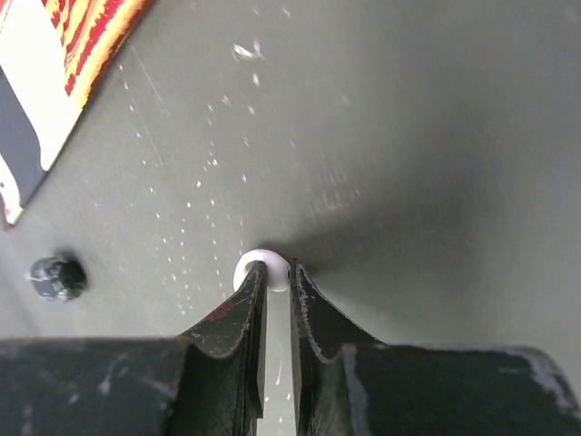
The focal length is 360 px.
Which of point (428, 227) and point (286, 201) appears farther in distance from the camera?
point (286, 201)

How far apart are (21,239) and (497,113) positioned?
1.419 feet

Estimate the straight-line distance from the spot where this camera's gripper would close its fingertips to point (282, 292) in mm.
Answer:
17

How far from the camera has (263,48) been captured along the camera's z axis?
0.13 meters

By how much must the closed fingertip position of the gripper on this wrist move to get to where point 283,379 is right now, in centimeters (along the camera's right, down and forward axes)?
(0.0, 6.1, 3.3)

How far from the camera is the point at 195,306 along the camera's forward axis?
0.21 m

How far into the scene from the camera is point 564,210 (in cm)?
9.0

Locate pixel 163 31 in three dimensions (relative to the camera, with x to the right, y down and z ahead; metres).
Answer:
(-0.054, -0.081, 0.151)

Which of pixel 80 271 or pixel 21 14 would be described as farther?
pixel 80 271

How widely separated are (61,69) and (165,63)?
93mm

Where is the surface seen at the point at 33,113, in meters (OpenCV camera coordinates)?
(-0.182, -0.076, 0.249)

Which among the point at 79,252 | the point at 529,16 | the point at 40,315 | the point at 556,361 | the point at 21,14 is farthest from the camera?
the point at 40,315

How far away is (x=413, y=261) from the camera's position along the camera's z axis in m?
0.12

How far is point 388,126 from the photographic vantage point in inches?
4.30

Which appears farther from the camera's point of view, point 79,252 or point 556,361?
point 79,252

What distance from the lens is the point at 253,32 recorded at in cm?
12.6

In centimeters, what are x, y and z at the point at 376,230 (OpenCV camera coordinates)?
(3.0, 0.3, 12.3)

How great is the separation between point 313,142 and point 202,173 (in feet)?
0.21

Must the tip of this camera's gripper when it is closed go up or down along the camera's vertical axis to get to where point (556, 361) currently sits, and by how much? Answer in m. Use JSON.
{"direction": "down", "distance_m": 0.021}

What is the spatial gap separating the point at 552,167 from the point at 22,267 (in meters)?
0.48

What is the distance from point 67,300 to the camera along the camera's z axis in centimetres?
28.8

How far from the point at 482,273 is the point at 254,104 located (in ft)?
0.32

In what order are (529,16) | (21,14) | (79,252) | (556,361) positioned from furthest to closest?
(79,252) → (21,14) → (556,361) → (529,16)

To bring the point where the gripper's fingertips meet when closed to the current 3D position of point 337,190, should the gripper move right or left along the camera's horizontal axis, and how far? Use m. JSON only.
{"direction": "right", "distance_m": 0.020}

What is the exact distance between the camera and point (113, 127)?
0.20m

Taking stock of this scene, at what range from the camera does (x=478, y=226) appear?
103 millimetres

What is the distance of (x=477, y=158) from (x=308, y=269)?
7.6 cm
